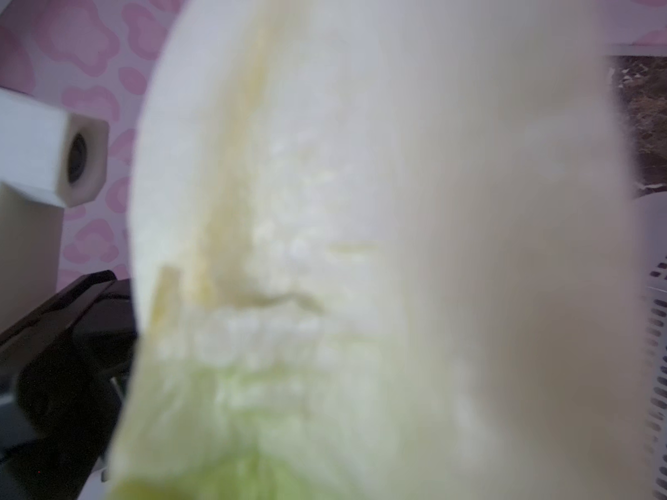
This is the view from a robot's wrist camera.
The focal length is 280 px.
**Question:** How far is the point at column 94, row 380 from me, looking through this camera? Report lengths in inches.
**Answer:** 4.3 inches

**Question:** What is the distance between the camera and the point at column 26, row 342? Report lengths in inches.
**Answer:** 3.9 inches

**Question:** Tell me the distance from the viewpoint to the point at column 28, row 142. Report lengths in inches.
**Answer:** 3.6 inches

